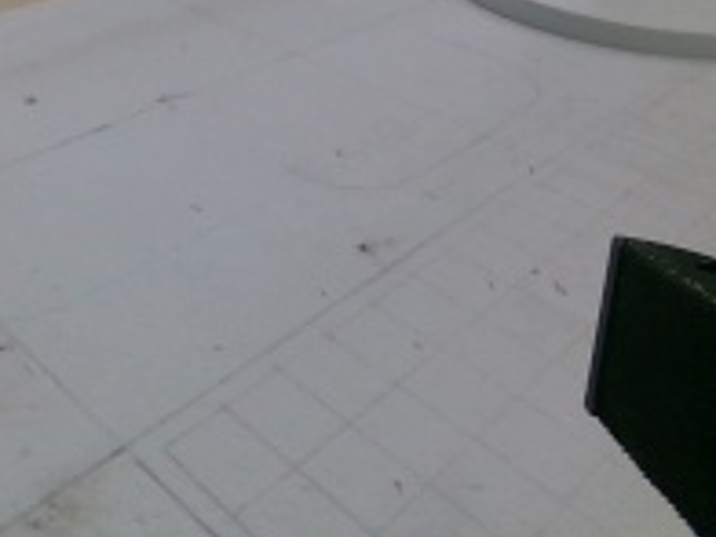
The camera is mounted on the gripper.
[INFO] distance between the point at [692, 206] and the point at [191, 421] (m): 0.203
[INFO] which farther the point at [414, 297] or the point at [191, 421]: point at [414, 297]
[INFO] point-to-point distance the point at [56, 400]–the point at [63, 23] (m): 0.250
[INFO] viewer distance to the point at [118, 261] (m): 0.237
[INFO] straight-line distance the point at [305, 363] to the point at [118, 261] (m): 0.069
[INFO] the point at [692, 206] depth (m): 0.307
